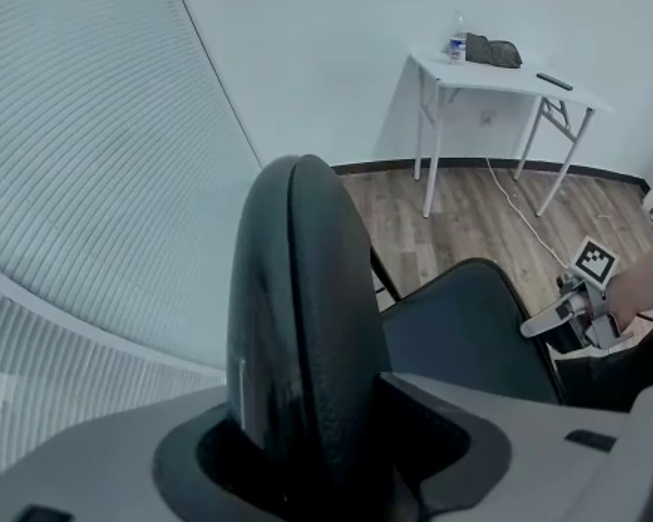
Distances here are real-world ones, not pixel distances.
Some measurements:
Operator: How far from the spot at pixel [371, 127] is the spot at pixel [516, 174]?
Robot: Approx. 110.0 centimetres.
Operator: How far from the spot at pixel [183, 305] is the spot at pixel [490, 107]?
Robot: Approx. 189.5 centimetres.
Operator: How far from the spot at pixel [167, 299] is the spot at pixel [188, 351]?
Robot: Approx. 20.1 centimetres.
